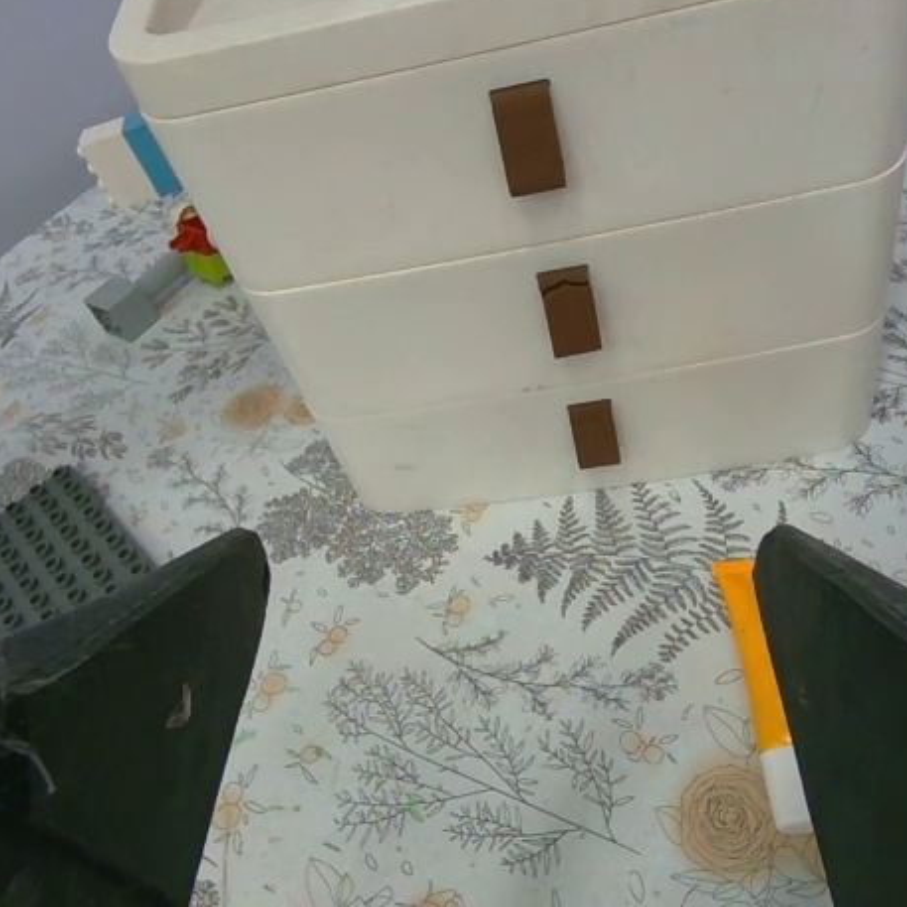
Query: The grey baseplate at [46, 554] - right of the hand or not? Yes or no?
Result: No
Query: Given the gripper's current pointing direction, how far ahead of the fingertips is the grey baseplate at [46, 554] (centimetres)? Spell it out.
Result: Eighteen centimetres
